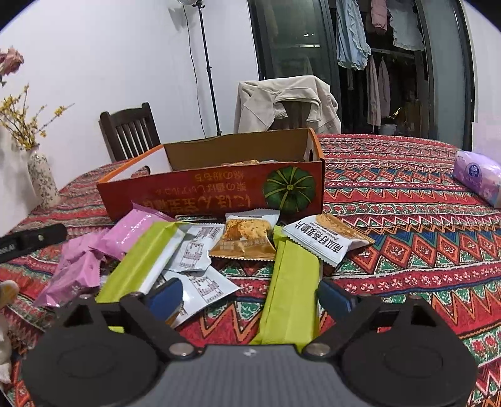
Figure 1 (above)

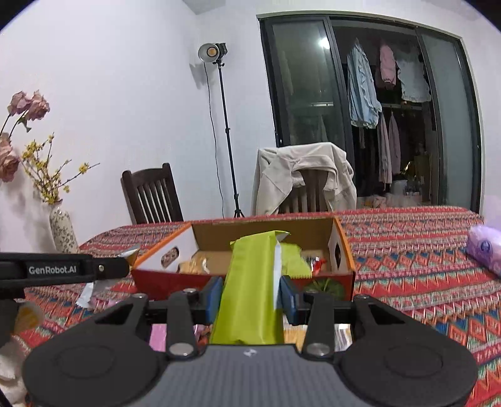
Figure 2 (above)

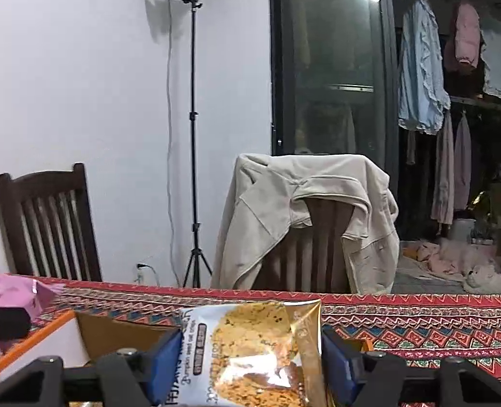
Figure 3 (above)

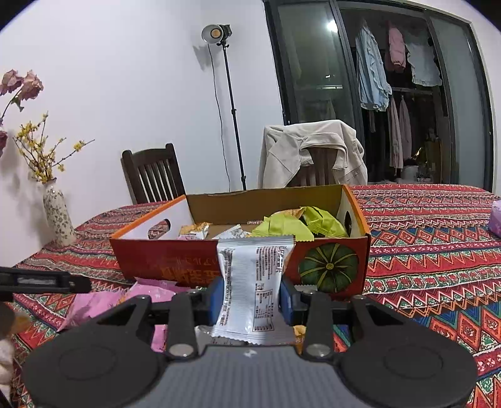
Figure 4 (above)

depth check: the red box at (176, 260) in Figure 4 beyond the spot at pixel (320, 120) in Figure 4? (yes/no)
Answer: No.
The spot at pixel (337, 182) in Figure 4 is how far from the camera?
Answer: 1.119 m.
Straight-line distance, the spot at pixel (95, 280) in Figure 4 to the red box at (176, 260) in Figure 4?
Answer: 0.189 m.
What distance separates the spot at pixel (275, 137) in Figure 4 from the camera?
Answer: 1.141 m.
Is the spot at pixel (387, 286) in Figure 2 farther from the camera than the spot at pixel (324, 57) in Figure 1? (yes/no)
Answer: No.
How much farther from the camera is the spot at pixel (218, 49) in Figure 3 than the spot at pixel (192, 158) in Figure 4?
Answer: 0.310 m.
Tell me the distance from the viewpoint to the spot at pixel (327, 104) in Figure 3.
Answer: 1.923 m.
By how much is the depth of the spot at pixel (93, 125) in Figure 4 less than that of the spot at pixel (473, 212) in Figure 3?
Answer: 2.477 m.
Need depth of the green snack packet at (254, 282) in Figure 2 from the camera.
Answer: 0.126 m.
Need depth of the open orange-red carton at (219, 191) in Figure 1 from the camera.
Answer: 0.267 m.
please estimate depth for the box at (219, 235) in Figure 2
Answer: 0.518 m.
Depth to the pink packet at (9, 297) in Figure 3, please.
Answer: 0.182 m.
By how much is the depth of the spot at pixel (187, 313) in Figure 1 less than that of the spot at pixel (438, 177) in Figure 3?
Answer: 2.651 m.
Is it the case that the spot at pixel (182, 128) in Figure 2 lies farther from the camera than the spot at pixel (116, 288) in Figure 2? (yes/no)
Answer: Yes.
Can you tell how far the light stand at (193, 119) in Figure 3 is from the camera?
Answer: 1.729 m.
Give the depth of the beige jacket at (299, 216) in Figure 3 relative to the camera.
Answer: 1.104 m.
